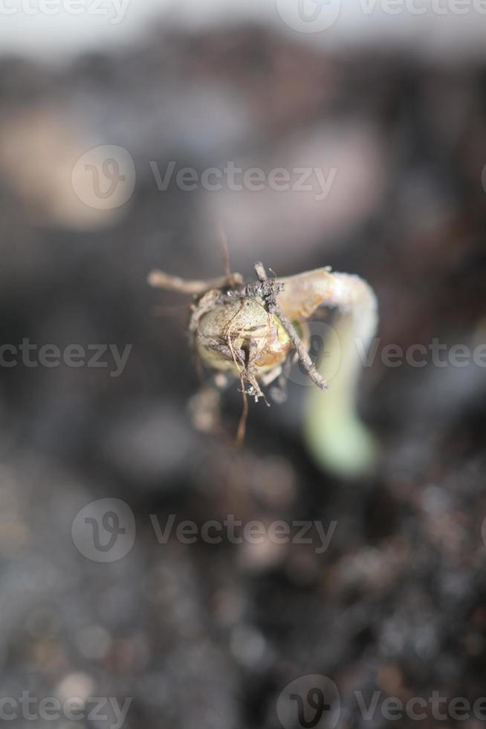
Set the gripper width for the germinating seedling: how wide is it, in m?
0.012 m

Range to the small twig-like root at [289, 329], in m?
0.043 m

